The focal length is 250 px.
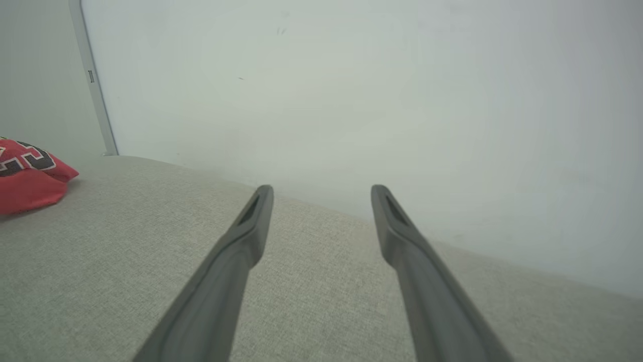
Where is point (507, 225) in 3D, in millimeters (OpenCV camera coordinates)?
(330, 84, 425)

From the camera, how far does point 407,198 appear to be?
485 millimetres

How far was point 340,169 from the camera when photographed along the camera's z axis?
0.52 metres

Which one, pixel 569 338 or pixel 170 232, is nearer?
pixel 569 338

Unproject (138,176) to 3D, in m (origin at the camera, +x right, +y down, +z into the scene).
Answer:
(-0.313, -0.004, 0.414)

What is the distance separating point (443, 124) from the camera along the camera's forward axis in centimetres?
41.4

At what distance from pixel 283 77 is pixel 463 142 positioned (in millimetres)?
364

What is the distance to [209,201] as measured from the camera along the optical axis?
0.34m

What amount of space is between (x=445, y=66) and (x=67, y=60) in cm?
101.9

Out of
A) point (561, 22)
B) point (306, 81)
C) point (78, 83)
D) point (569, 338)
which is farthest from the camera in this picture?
point (78, 83)

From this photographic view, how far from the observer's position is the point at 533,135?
1.203ft

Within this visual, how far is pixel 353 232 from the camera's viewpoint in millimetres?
303

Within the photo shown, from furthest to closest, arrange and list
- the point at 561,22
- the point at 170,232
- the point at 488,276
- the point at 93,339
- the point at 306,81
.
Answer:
the point at 306,81
the point at 561,22
the point at 170,232
the point at 488,276
the point at 93,339

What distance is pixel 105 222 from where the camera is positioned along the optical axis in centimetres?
27.8

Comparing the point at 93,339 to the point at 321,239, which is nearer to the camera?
the point at 93,339

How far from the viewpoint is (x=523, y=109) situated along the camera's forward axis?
1.186ft

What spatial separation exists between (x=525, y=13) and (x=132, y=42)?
0.89 m

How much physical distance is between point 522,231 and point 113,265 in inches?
22.80

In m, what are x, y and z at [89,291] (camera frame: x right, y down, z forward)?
(-0.190, 0.093, 0.192)

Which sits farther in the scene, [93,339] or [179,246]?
[179,246]

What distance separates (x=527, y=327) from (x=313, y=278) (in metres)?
0.18

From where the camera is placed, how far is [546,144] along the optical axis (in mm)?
363

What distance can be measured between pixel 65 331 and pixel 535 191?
0.59 meters
